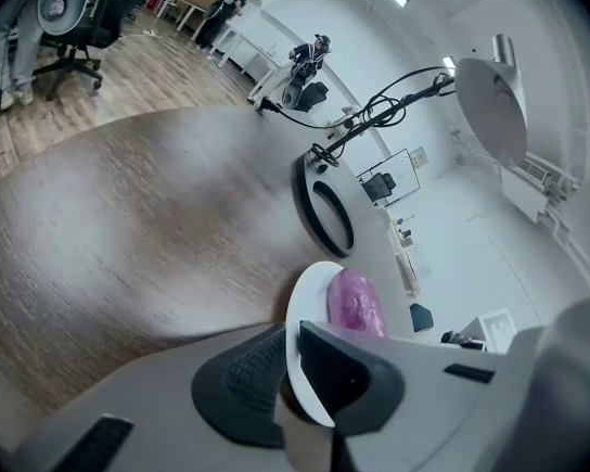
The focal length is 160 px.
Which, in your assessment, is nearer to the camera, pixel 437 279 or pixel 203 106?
pixel 203 106

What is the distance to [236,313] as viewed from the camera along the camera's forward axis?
0.091 meters

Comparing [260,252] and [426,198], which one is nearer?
[260,252]

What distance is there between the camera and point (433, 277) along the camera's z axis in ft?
7.097

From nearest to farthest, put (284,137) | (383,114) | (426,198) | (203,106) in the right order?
1. (203,106)
2. (383,114)
3. (284,137)
4. (426,198)

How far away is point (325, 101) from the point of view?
3.027 m

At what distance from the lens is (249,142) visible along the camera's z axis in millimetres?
191

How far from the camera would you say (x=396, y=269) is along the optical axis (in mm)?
616

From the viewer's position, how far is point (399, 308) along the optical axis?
414mm

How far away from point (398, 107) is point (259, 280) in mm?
320

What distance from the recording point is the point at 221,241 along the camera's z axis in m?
0.106

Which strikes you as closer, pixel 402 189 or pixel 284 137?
pixel 284 137

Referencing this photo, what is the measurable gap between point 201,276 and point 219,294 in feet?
0.051

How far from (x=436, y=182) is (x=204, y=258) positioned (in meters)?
4.949

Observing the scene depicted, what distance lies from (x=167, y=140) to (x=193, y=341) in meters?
0.144

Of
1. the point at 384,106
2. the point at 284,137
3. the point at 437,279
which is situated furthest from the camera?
the point at 384,106

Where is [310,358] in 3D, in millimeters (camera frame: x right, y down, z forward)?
(10, 74, 84)

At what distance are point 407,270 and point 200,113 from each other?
8.143ft

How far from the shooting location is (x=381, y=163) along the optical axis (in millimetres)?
3327

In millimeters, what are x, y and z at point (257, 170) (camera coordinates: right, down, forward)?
(-42, -73, 175)

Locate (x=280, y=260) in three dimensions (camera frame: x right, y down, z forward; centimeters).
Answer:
(-1.3, 2.2, 14.1)

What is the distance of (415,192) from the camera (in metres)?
3.580

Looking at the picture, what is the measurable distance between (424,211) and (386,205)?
3.310 feet
